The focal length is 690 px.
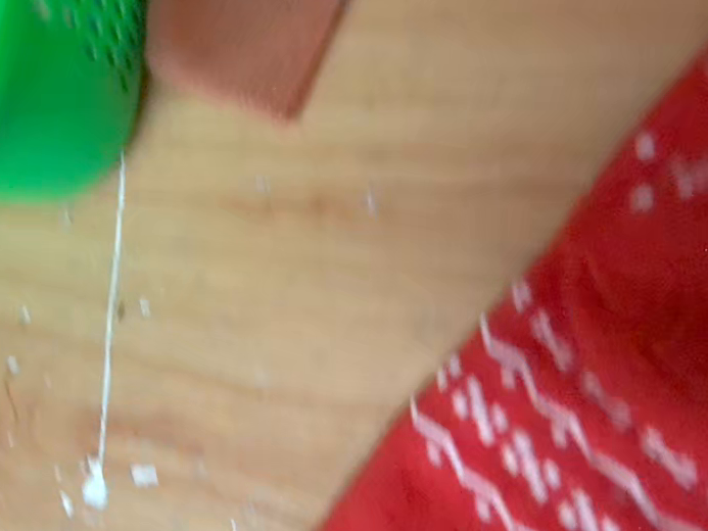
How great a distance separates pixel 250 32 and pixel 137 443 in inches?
5.27

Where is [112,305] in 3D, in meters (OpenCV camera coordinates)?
(-0.087, 0.014, 0.236)

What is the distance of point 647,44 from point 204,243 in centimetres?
13.6

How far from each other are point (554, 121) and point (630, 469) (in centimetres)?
8.6

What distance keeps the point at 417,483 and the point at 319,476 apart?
1.31 inches

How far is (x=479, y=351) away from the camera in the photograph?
0.604 ft

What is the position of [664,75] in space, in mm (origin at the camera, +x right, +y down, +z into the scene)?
(76, -44, 191)

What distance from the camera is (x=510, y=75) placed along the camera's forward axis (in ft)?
0.669

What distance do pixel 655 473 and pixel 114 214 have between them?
18.4 centimetres

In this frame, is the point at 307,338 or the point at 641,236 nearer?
the point at 641,236

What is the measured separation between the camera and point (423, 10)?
0.216m

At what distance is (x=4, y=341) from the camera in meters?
0.251

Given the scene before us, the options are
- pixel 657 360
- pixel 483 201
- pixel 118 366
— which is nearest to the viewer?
pixel 657 360

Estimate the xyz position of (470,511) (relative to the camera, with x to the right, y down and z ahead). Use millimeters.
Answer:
(28, 59, 177)

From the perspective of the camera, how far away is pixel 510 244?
19.6 cm

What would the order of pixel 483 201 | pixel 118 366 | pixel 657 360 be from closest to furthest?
pixel 657 360
pixel 483 201
pixel 118 366

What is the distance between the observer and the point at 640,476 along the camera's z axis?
0.169m

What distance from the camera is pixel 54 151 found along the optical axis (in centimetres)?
20.0

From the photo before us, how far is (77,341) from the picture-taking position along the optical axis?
9.40 inches

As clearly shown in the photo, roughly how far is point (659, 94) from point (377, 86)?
0.075m

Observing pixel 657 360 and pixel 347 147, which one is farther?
pixel 347 147

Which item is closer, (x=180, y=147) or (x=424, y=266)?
(x=424, y=266)

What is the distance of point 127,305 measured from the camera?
9.21 inches
